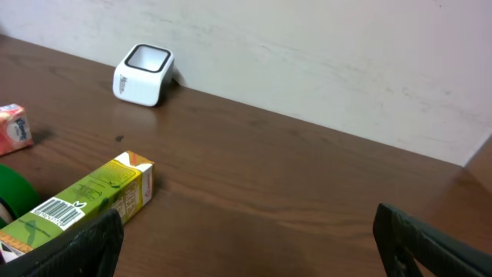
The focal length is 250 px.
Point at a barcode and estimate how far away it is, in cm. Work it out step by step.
Location: (57, 211)
Opposite edges: (53, 221), (64, 201)
Apparent size = √((64 − 53)² + (221 − 201)²) = 23 px
Physical size ≈ 1.8 cm
Depth = focal length × physical size / apparent size = 250 × 1.8 / 23 = 19.6 cm
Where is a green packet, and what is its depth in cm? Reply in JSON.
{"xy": [117, 188], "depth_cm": 23.1}
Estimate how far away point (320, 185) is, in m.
0.415
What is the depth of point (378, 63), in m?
0.549
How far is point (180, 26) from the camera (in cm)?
55.5
